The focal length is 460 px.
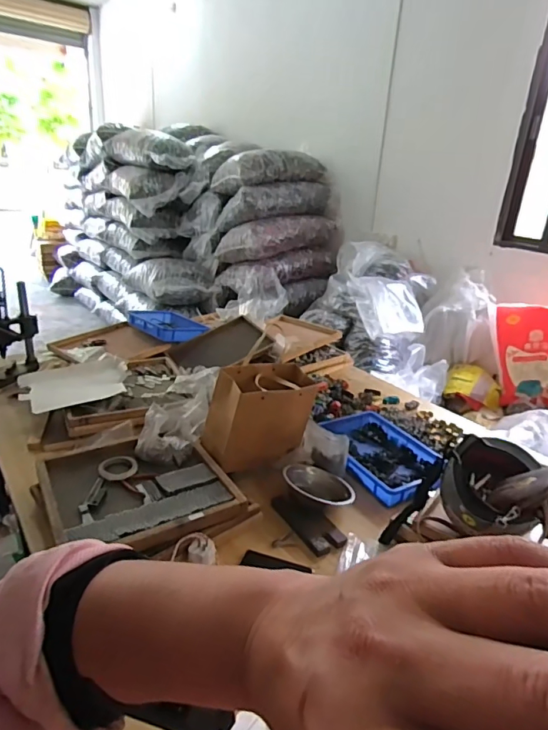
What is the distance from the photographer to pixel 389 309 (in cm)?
274.6

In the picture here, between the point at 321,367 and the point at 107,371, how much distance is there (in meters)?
0.844

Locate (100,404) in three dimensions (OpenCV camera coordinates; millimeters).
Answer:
(-551, 124, 1475)

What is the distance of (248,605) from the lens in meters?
0.178

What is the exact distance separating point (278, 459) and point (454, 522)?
1.650 feet

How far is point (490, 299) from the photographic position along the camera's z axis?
2651mm

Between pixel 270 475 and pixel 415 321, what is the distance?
184.7cm

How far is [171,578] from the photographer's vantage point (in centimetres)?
20.9

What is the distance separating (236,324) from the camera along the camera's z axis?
2098mm

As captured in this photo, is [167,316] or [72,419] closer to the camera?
[72,419]

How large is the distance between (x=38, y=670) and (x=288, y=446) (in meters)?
1.123

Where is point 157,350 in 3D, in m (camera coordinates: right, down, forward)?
(-0.502, -0.062, 1.994)

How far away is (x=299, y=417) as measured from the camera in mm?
1284

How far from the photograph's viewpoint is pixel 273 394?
3.880 ft

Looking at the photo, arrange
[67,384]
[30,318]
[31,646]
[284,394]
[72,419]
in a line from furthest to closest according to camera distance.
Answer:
1. [30,318]
2. [67,384]
3. [72,419]
4. [284,394]
5. [31,646]

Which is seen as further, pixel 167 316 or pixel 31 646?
pixel 167 316

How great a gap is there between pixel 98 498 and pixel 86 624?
0.945 m

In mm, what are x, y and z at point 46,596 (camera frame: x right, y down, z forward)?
(-110, 112, 224)

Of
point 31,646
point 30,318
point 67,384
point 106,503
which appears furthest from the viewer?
point 30,318

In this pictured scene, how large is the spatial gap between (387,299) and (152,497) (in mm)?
2070

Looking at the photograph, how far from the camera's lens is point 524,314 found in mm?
2405

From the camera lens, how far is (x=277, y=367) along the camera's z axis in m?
1.325
